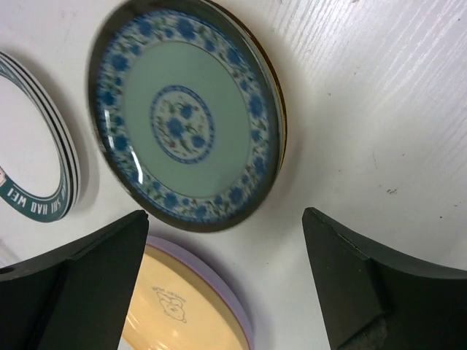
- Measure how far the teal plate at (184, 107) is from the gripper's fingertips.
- 0.080m.
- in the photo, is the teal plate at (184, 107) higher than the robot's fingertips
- Yes.
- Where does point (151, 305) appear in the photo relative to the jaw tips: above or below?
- Below.
